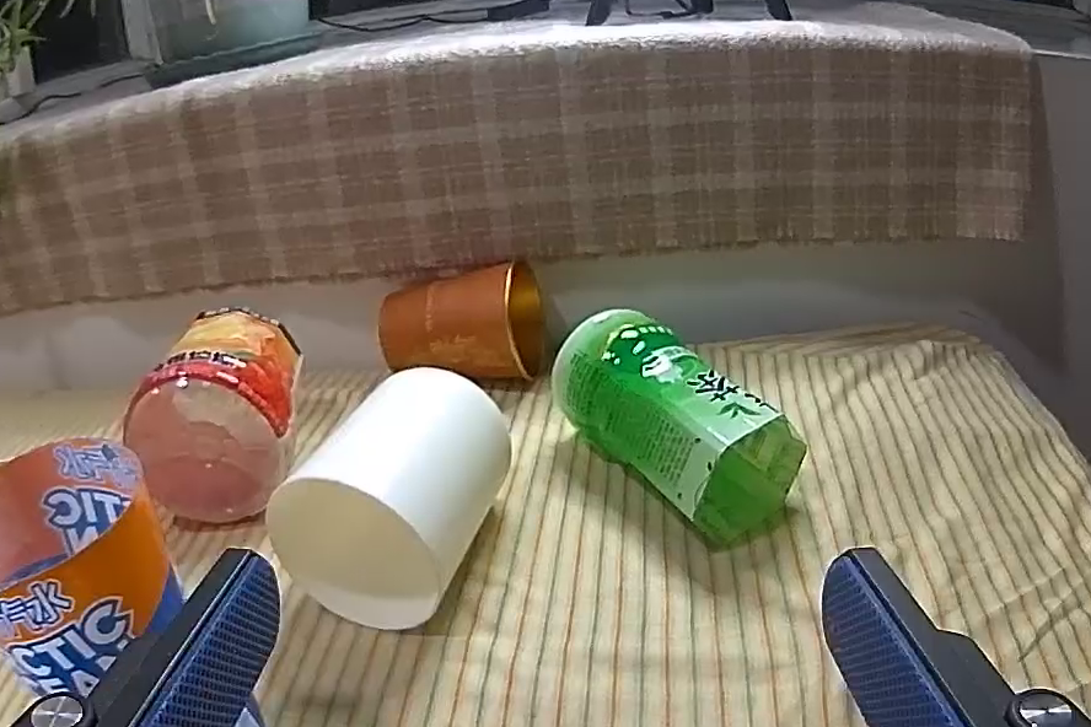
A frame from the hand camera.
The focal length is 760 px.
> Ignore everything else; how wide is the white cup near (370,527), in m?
0.068 m
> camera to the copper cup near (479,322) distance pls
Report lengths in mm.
407 mm
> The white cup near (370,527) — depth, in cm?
25.2 cm
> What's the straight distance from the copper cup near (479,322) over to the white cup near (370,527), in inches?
6.8 in
